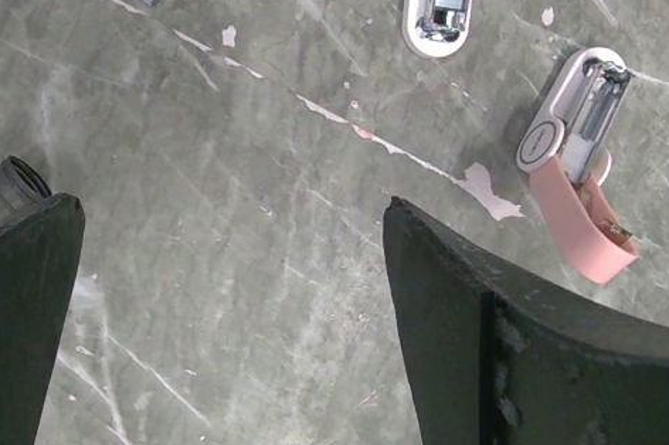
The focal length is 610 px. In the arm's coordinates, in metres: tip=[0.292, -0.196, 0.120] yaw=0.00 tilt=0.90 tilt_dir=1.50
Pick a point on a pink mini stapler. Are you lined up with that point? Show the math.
Pink mini stapler: at (563, 156)
Where the gripper would land if it went straight down: (218, 178)
Error right in the image ≈ 0.142 m
Error up in the image ≈ 0.011 m
Image right, in the arm's axes = (cos(yaw), sin(yaw)) = (cos(0.00), sin(0.00)) = (1.000, 0.000)
Image up, in the arm's axes = (-sin(yaw), cos(yaw)) = (0.000, 1.000)
Move = error right * image right + error up * image up = 0.142 * (1.000, 0.000) + 0.011 * (0.000, 1.000) = (0.142, 0.011) m
New position = tip + move = (0.292, -0.196) + (0.142, 0.011) = (0.434, -0.185) m
Length of the move = sqrt(0.142^2 + 0.011^2) = 0.142 m
Lined up (within 0.02 m)? 0.142 >= 0.02, so no
